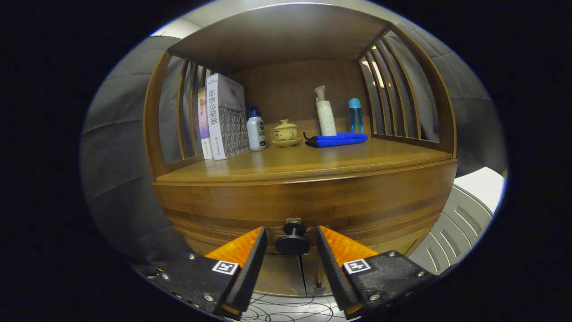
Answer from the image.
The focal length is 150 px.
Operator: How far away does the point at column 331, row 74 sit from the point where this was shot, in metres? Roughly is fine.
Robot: approximately 0.41 m
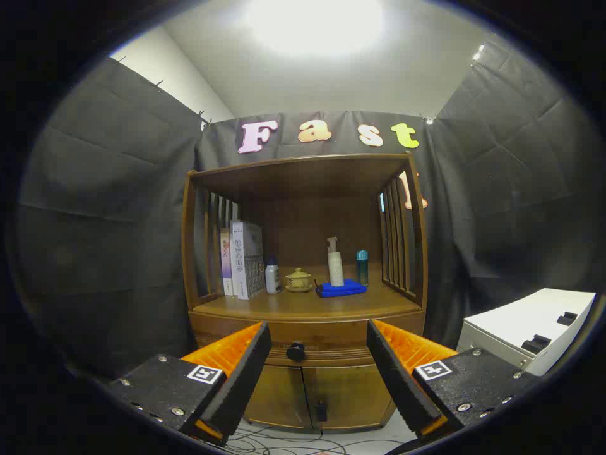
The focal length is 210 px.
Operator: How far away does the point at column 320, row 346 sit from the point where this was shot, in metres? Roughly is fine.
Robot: approximately 0.37 m
